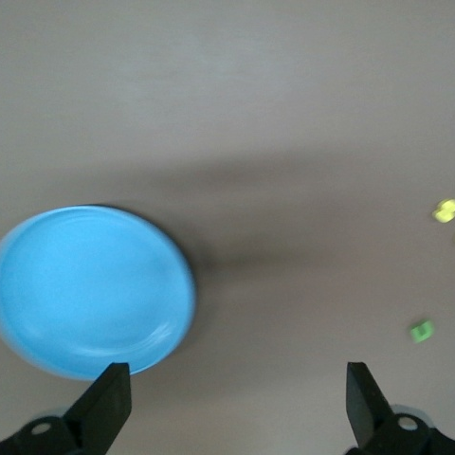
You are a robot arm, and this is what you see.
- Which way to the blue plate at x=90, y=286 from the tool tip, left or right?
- Left
